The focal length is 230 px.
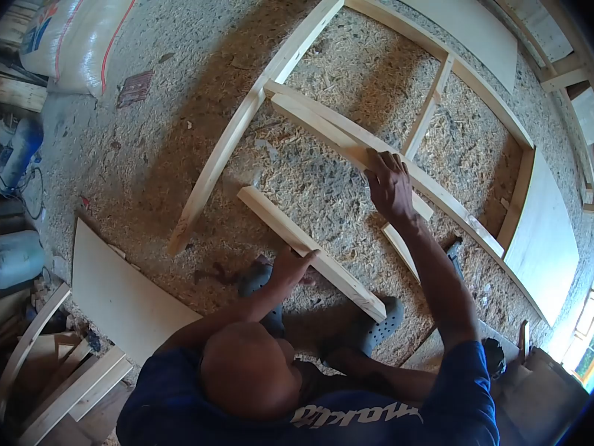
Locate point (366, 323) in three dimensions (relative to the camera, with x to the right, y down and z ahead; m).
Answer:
(0.189, 0.271, 0.554)

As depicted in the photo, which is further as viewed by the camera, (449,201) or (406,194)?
(449,201)

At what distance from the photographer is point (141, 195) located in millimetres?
616

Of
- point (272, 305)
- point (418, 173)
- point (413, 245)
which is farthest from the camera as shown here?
point (418, 173)

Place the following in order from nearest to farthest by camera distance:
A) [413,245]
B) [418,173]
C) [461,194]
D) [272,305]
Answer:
[413,245]
[272,305]
[418,173]
[461,194]

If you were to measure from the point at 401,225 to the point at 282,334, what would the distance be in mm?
403

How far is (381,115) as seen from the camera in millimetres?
545

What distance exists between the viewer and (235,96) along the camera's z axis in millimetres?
565

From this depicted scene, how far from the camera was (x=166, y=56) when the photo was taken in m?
0.564

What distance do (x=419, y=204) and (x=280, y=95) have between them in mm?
376

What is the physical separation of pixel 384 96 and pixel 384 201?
1.179 feet

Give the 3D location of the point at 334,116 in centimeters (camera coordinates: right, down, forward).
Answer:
(8.4, -23.3, 45.9)

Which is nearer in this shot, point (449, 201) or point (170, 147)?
point (449, 201)

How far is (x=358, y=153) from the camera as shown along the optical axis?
1.449 feet

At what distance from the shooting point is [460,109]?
0.531 m

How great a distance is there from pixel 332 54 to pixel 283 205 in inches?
18.77

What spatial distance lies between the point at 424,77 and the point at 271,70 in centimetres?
47.4

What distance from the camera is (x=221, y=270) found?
0.611 metres

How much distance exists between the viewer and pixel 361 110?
1.801 feet

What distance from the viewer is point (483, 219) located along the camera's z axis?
1.869ft

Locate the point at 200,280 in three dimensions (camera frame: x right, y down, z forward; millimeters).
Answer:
(-289, 173, 627)

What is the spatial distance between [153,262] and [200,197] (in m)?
0.333

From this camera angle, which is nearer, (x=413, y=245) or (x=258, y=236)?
(x=413, y=245)
